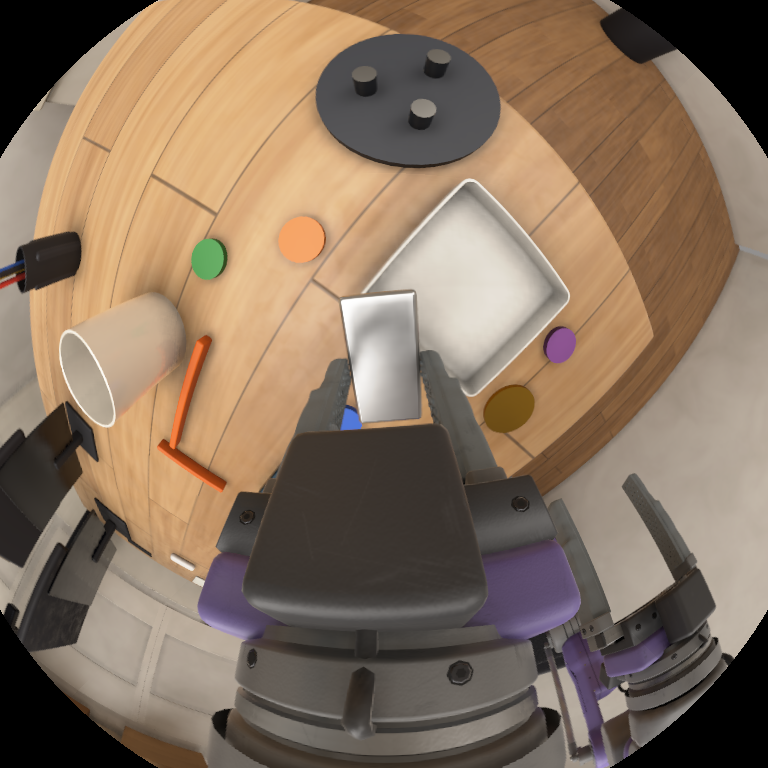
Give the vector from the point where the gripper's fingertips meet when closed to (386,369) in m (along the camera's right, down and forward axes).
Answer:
(0.001, 0.002, -0.002)

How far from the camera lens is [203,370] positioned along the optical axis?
28.5cm

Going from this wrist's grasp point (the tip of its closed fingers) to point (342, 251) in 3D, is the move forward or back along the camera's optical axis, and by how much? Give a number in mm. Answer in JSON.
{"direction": "forward", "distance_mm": 57}

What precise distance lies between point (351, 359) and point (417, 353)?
1.59 inches

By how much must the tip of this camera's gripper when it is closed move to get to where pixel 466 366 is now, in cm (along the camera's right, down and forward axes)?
(8.8, -0.8, 11.2)

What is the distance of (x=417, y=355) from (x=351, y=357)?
4.0 cm

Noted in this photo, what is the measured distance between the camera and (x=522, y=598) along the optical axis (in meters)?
0.033

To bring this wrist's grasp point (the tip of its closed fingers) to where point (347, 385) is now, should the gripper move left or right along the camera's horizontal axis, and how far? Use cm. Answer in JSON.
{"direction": "left", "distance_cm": 2.2}

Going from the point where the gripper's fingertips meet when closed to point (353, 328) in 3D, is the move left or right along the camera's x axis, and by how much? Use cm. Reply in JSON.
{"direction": "left", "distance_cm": 1.8}

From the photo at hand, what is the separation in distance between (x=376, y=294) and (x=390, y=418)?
0.279 feet

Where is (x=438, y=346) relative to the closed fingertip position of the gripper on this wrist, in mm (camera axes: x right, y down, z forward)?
(55, -27, 101)

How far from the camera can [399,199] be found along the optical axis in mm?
201

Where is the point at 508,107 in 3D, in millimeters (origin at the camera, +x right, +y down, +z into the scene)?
(122, -271, 141)

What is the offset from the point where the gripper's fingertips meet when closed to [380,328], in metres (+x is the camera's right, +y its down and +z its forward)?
(-0.003, -0.021, -0.015)

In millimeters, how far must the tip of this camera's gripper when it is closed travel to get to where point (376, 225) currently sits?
139

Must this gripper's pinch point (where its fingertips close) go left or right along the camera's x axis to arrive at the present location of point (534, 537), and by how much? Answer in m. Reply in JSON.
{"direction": "right", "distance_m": 0.032}

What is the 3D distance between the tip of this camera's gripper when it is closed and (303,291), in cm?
13.4

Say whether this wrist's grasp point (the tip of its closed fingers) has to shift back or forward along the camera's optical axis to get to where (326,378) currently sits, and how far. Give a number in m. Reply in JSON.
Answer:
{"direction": "back", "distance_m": 0.025}

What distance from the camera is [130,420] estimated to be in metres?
0.332

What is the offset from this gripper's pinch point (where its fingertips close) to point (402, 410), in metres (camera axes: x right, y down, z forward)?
(0.012, 0.029, 0.014)
